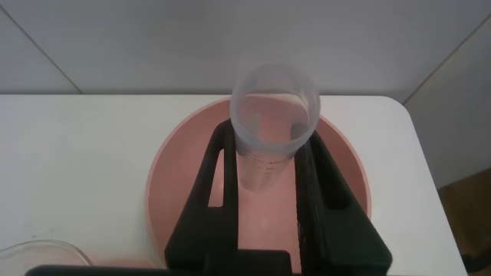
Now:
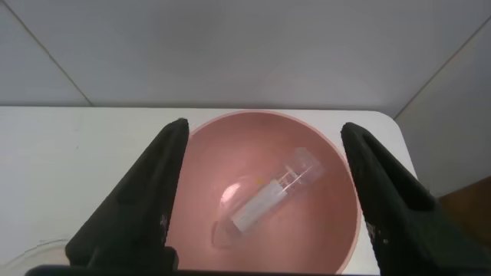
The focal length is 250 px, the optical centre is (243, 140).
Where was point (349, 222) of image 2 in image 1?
hidden
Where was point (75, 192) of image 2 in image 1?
[65, 186]
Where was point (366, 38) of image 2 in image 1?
[377, 15]
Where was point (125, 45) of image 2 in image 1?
[112, 27]
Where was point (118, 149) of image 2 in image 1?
[110, 140]
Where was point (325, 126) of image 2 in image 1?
[330, 114]
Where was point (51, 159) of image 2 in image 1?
[40, 152]
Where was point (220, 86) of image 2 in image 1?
[217, 71]
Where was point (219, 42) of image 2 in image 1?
[214, 22]
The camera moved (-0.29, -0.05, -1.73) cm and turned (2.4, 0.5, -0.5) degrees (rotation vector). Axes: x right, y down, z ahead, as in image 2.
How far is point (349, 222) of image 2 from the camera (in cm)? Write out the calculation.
In image 1: hidden, so can't triangulate
Estimated depth ≈ 17.6 cm
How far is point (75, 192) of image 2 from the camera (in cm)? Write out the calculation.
In image 1: (65, 186)
Lens distortion: small
Corrected for the turn = (65, 186) rotated by (-2.4, -0.5, 0.5) degrees = (60, 196)
Disparity in x = 60 - 75 = -15 px
Pixels from centre = 60 - 243 = -183 px
Depth = (focal length · move right - pixels from centre · move ahead) / disparity = (250 · (-0.29) - (-183) · (-1.73)) / (-15) = (-72.5 - 316.59) / (-15) = -389.09 / (-15) = 25.9 cm
